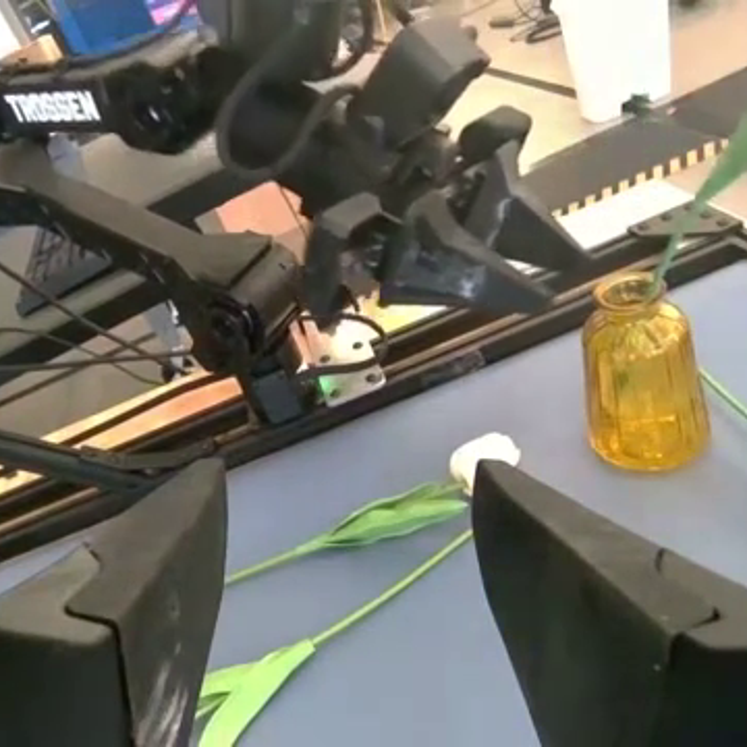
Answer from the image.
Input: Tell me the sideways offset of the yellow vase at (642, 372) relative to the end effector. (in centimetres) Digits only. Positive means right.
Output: 17.8
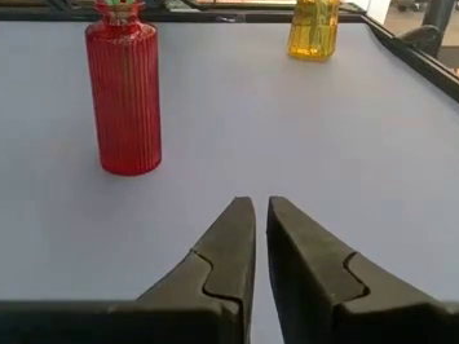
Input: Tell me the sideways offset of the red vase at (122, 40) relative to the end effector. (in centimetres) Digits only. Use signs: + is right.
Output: -8.0
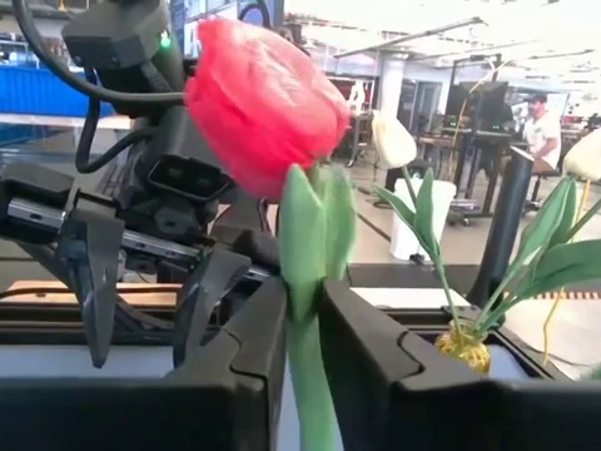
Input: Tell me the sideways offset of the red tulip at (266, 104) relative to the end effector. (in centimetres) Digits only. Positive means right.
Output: -1.0
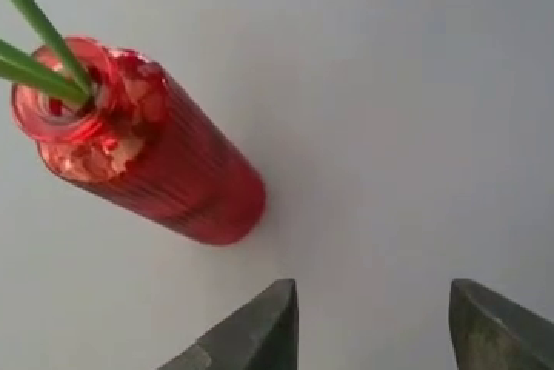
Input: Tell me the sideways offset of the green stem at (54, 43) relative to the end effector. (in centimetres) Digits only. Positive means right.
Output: -9.0
